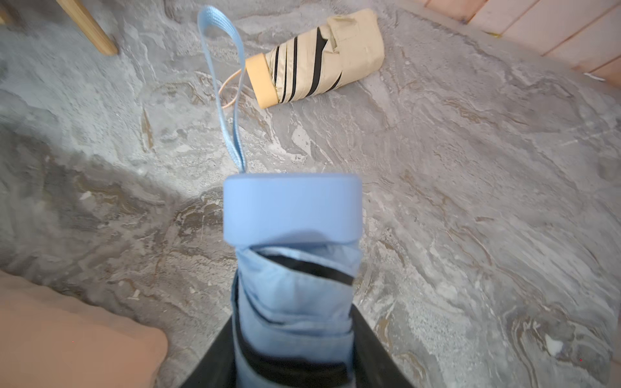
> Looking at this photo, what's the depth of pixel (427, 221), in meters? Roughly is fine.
approximately 0.26 m
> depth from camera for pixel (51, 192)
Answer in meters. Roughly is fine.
approximately 0.25 m
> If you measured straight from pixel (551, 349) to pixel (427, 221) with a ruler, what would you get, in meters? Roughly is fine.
approximately 0.19 m
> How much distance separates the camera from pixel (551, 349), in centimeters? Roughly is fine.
approximately 25 cm
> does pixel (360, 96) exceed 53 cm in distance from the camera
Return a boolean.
false
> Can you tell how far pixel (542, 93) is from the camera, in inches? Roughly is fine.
approximately 11 in
